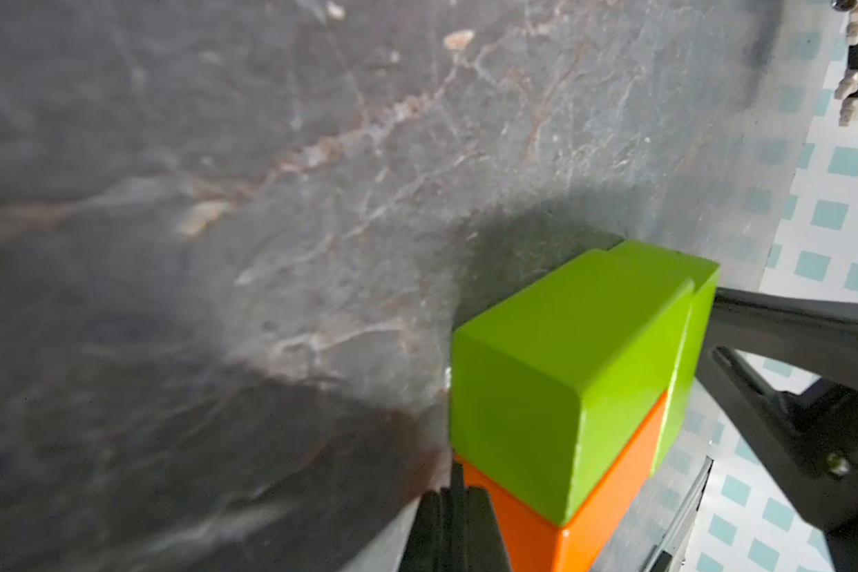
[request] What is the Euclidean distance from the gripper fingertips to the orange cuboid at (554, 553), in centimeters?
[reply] 2.2 centimeters
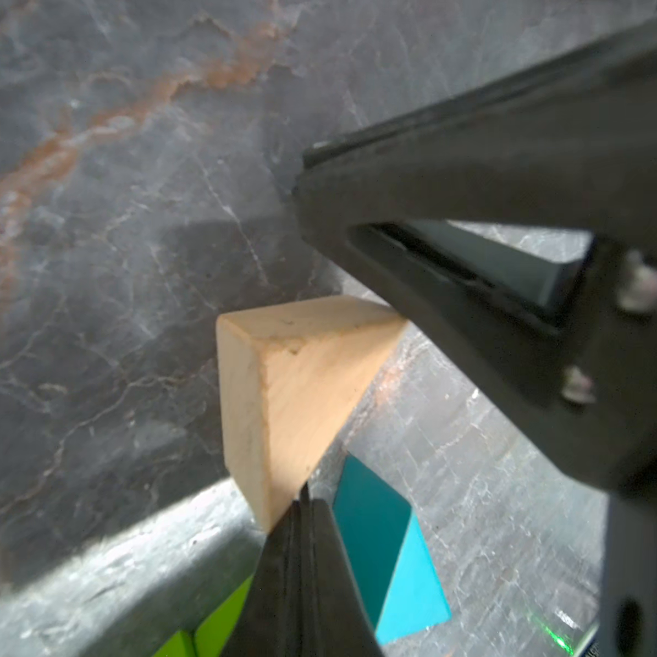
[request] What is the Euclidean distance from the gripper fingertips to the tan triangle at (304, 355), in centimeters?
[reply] 4.6 centimeters
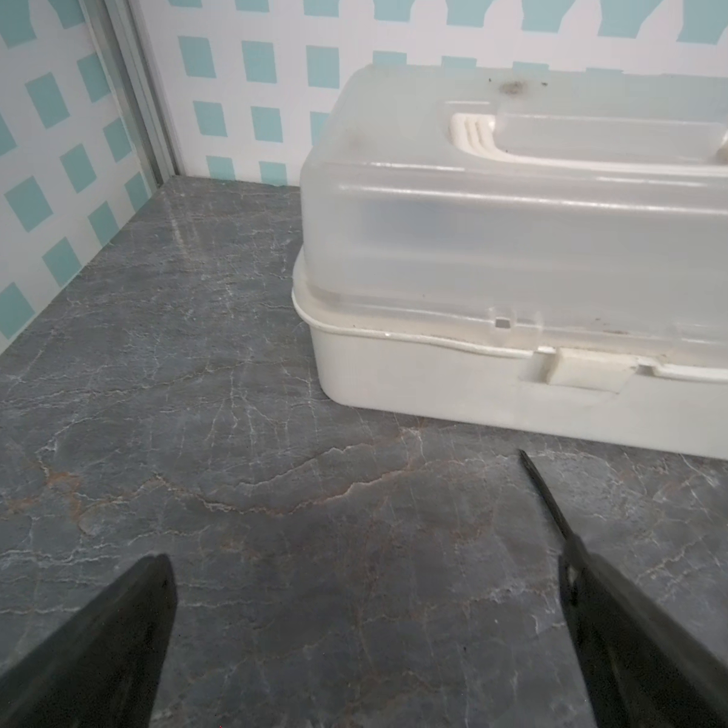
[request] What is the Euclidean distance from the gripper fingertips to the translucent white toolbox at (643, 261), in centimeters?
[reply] 13.9 centimeters
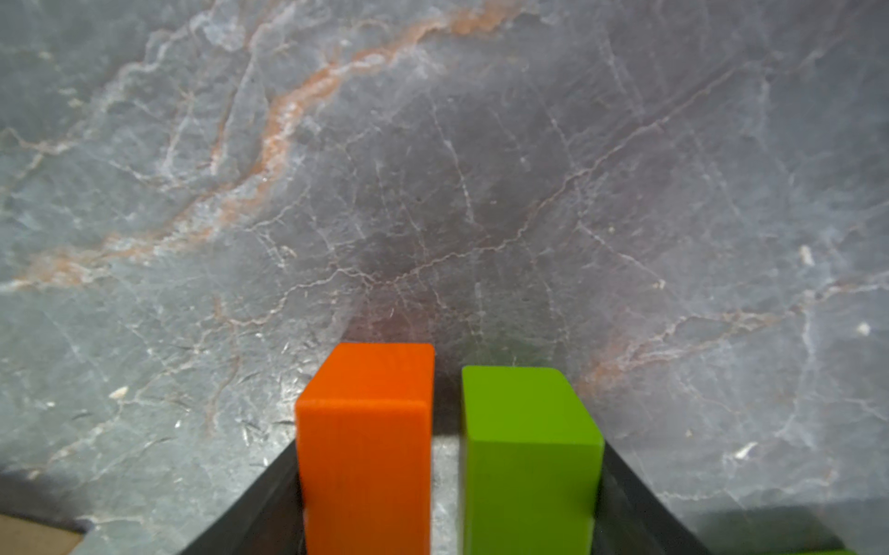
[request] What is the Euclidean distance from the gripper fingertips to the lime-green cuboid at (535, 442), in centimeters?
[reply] 3.7 centimeters
